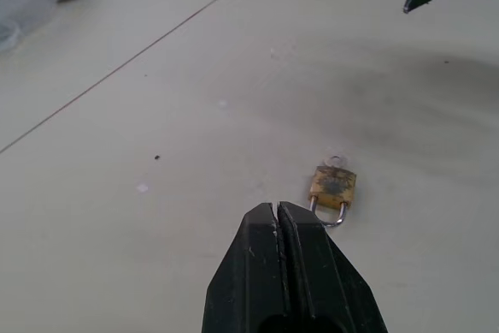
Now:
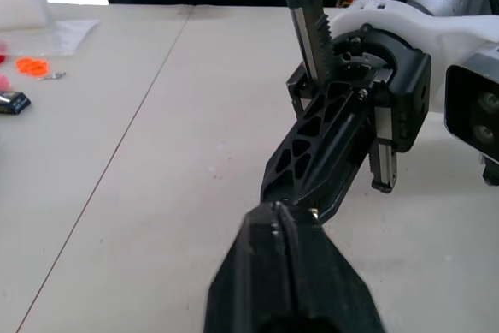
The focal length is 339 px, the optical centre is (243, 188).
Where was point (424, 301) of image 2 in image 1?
[436, 216]
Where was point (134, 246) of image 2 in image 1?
[169, 88]
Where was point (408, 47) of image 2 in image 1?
out of view
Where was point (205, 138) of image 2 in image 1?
[278, 28]
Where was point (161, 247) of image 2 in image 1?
[191, 94]
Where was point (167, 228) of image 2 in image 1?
[204, 82]
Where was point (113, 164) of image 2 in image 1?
[183, 28]
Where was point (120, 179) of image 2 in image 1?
[184, 39]
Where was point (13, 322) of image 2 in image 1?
[51, 109]
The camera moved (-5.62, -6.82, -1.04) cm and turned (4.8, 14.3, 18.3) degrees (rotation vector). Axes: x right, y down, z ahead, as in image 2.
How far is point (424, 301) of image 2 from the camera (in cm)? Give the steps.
In image 1: (436, 216)
Lens distortion: small
With the camera's turn undone = (436, 216) rotated by (-4.8, -14.3, -18.3) degrees = (341, 197)
Parallax in y = 197 - 301 = -104 px
Pixels from centre = 197 - 188 = 9 px
Depth = (focal length * move down - pixels from centre * move ahead) / parallax = (339 * (-6.82) - 9 * (-1.04)) / (-104) = (-2311.98 - (-9.36)) / (-104) = -2302.62 / (-104) = 22.1 cm
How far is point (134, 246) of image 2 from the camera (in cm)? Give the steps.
In image 1: (169, 88)
Lens distortion: small
With the camera's turn undone = (169, 88) rotated by (-4.8, -14.3, -18.3) degrees = (50, 154)
Parallax in y = 154 - 246 = -92 px
Pixels from centre = 154 - 188 = -34 px
Depth = (focal length * move down - pixels from centre * move ahead) / parallax = (339 * (-6.82) - (-34) * (-1.04)) / (-92) = (-2311.98 - 35.36) / (-92) = -2347.34 / (-92) = 25.5 cm
